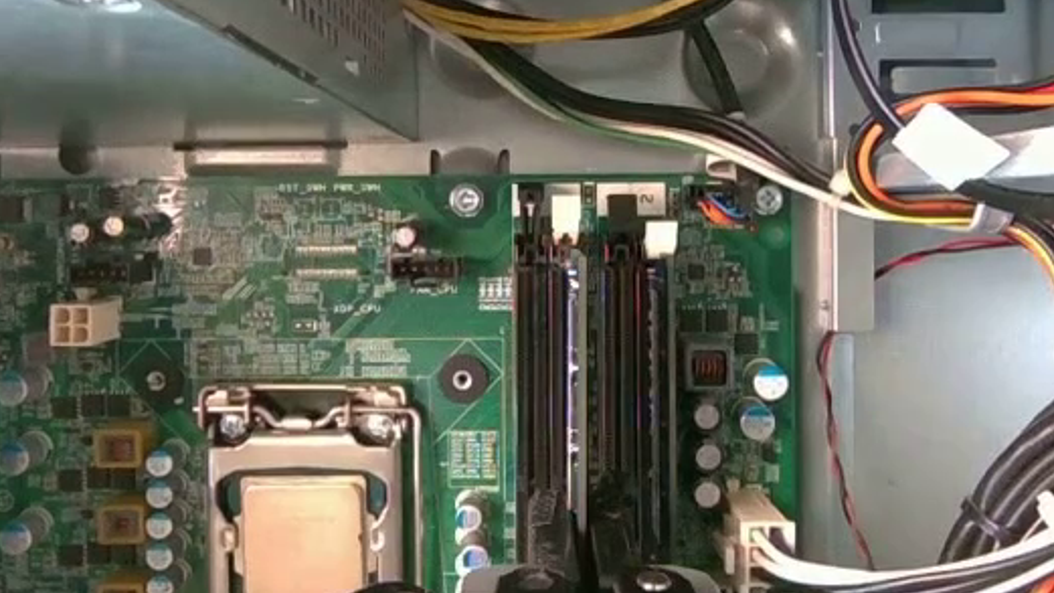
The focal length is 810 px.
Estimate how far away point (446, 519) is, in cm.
19.3
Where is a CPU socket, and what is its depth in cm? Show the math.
Pixel: (306, 535)
Opposite edges: (208, 521), (420, 510)
Size in the image = √((420 − 208)² + (521 − 510)²) = 212 px
True size ≈ 5.0 cm
Distance = focal length × true size / size in the image = 810 × 5.0 / 212 = 19.1 cm
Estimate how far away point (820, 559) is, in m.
0.200
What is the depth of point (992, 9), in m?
0.198
